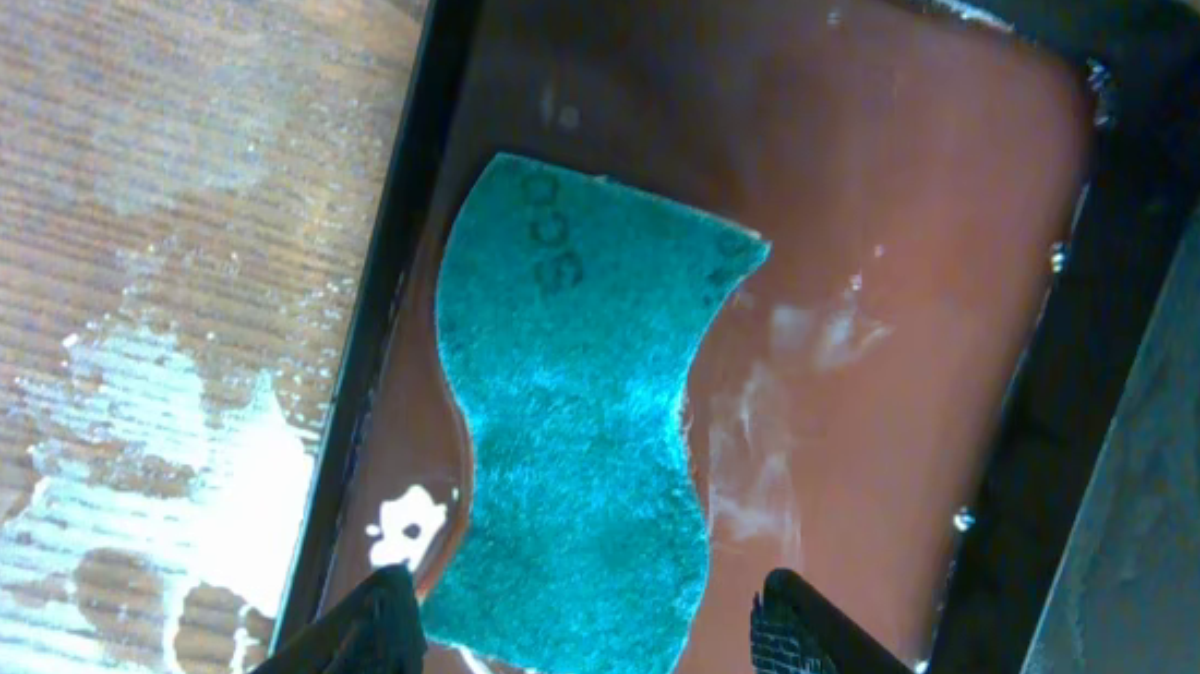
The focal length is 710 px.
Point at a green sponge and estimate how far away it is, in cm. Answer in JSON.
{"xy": [590, 278], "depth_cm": 15.7}
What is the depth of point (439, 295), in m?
0.158
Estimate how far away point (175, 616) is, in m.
0.183
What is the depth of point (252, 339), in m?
0.177
